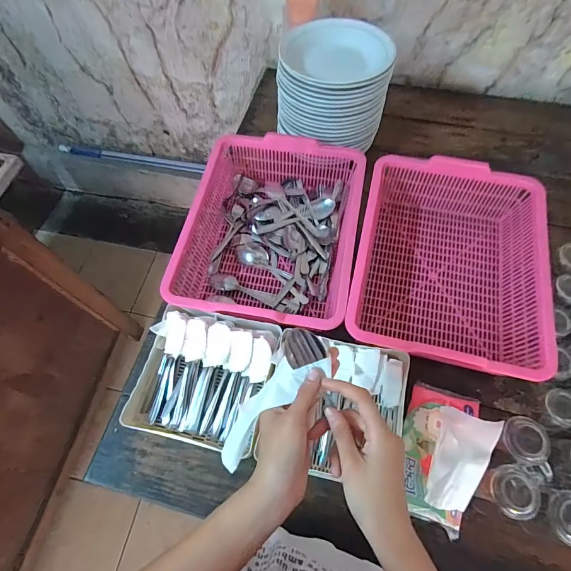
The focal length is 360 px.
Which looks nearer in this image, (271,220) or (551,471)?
(551,471)

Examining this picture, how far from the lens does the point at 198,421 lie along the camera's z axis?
1.950ft

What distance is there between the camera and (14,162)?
778mm

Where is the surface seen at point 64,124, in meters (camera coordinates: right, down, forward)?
(-1.023, -0.746, 1.655)

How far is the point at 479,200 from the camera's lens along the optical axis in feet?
2.318

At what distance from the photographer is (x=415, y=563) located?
28.2 cm

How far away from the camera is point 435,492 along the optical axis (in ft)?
1.570

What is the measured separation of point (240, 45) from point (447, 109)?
64.9 centimetres

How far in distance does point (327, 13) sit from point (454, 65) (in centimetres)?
37.1

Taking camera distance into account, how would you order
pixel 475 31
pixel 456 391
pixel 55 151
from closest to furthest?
pixel 456 391 → pixel 475 31 → pixel 55 151

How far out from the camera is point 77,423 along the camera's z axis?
113.4 cm

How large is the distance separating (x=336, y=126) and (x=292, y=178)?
14.7 cm

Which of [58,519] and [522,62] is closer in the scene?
[522,62]

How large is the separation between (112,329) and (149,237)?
73.3 cm

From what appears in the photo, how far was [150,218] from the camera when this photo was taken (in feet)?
6.007

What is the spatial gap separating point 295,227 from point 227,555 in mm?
570

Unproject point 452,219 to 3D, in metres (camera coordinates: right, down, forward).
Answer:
(0.341, -0.134, 0.727)

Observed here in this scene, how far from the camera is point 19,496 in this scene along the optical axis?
0.940 meters

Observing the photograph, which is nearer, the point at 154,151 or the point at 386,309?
the point at 386,309

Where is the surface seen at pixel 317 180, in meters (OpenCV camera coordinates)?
(0.071, -0.231, 0.787)

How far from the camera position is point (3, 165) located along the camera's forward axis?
747mm

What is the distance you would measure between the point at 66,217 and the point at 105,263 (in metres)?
0.502

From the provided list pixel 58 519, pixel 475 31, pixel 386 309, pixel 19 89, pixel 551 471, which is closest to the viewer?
pixel 551 471
